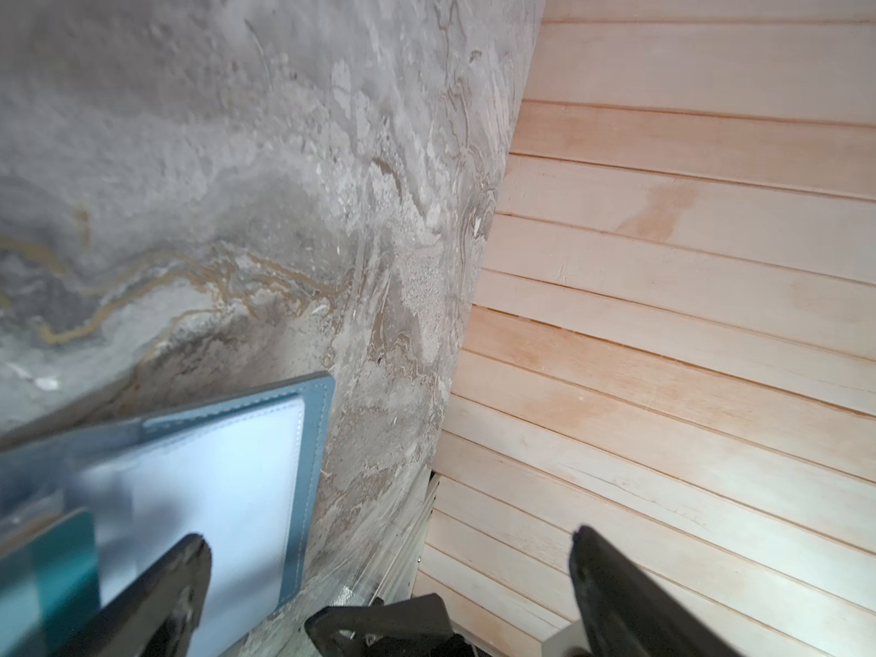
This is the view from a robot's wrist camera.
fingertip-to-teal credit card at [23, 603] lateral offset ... Left 0.068m
